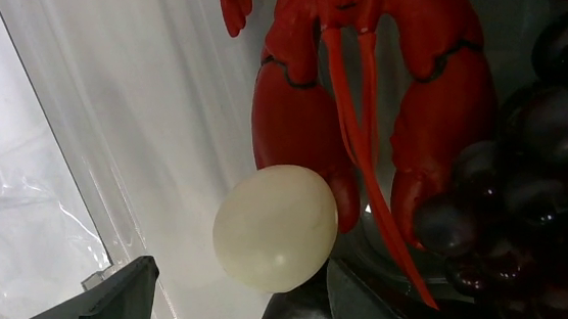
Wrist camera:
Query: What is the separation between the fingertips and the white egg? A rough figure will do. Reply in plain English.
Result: Straight-line range from the fingertips to the white egg: 21 mm.
